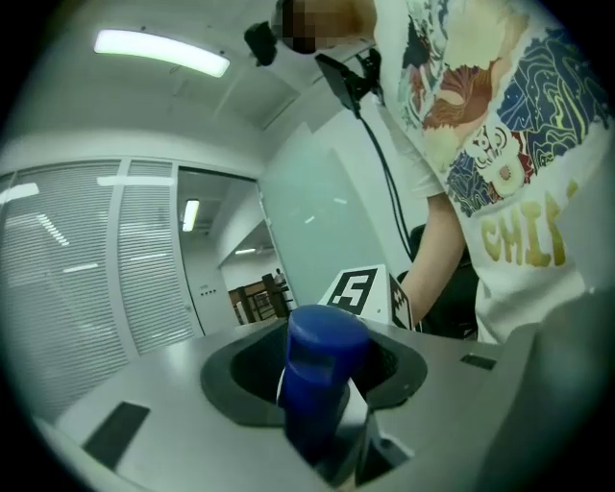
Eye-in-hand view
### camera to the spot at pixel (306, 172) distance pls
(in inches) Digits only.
48.1

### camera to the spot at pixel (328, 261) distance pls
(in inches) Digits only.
49.1

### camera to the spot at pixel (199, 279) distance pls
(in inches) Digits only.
143.5

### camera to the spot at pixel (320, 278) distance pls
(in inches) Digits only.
51.2

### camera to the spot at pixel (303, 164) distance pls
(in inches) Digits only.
48.1

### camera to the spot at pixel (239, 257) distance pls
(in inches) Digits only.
194.7

